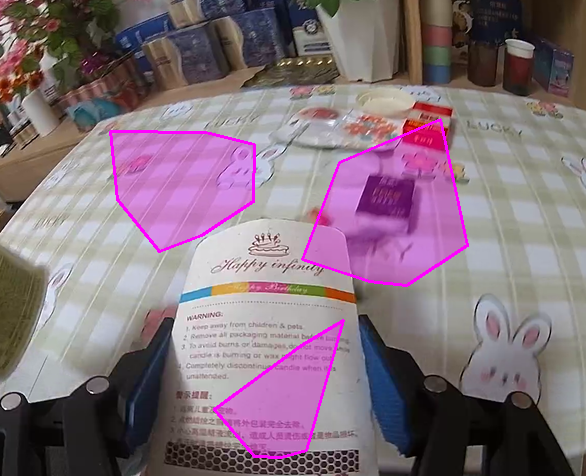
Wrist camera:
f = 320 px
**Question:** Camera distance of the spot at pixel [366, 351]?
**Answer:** 4.0 inches

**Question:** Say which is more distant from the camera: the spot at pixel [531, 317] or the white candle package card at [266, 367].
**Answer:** The spot at pixel [531, 317]

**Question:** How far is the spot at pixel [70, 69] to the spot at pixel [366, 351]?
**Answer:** 50.1 inches

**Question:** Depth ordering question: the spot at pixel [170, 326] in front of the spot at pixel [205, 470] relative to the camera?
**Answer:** No

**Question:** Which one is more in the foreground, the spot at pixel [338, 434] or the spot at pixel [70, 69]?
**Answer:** The spot at pixel [338, 434]

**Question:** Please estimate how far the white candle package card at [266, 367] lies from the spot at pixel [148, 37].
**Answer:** 42.0 inches

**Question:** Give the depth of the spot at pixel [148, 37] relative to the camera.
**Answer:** 30.9 inches

